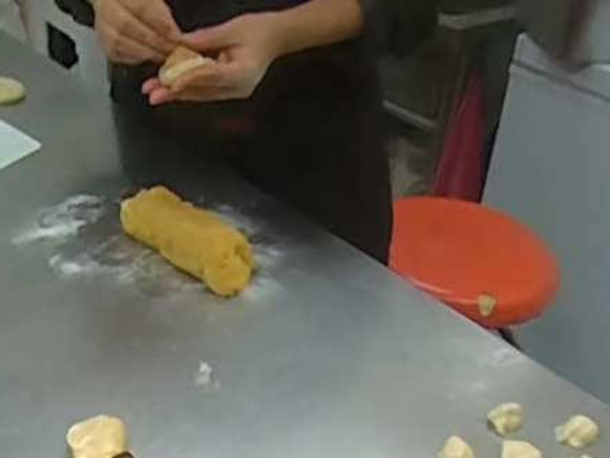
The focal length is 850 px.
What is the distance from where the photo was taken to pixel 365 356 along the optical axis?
29.52 inches

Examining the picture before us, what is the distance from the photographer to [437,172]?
6.969ft

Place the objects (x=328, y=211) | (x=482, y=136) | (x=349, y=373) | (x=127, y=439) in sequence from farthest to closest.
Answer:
(x=482, y=136), (x=328, y=211), (x=349, y=373), (x=127, y=439)

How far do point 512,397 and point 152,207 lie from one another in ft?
1.25

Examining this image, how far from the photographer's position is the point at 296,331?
2.503 feet

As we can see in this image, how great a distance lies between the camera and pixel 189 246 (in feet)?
2.64

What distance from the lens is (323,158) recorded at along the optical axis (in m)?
1.10

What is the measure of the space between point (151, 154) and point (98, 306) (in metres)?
0.44

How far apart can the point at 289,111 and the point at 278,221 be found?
187mm

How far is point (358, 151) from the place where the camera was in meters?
1.11

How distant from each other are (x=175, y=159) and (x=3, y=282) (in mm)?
408

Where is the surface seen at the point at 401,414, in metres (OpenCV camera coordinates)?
(0.078, 0.150, 0.688)

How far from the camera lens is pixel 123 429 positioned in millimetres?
605

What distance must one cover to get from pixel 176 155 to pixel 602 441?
655 millimetres

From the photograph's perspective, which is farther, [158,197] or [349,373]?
[158,197]

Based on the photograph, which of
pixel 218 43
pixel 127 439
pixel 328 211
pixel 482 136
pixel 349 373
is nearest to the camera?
pixel 127 439

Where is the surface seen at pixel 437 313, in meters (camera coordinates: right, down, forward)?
(0.128, 0.081, 0.821)

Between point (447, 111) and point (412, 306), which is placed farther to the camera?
point (447, 111)

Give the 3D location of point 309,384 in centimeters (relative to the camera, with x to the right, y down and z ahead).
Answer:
(0.3, 12.8, 70.1)

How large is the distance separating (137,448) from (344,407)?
0.17 meters

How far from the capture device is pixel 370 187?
1152mm

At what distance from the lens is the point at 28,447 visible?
59.2cm
